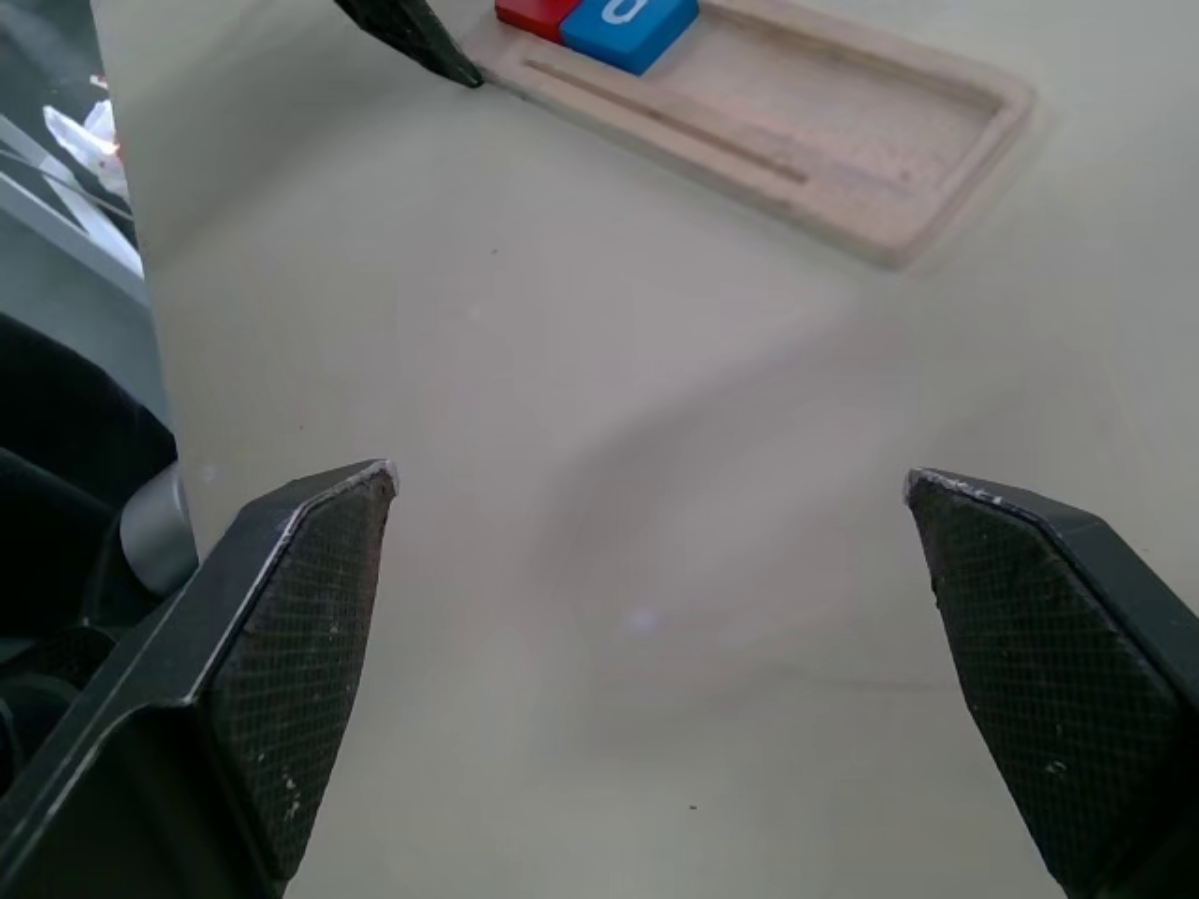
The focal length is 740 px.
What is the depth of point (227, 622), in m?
0.061
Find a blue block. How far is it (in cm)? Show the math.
Position in the image: (626, 36)
Edges: (562, 37), (675, 37)
Size in the image = 675 − 562 = 113 px
Physical size ≈ 3.5 cm
Depth = focal length × physical size / size in the image = 740 × 3.5 / 113 = 22.9 cm
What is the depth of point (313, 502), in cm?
7.6
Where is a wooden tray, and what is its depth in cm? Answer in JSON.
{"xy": [851, 130], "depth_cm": 18.2}
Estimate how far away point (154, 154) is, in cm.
27.6
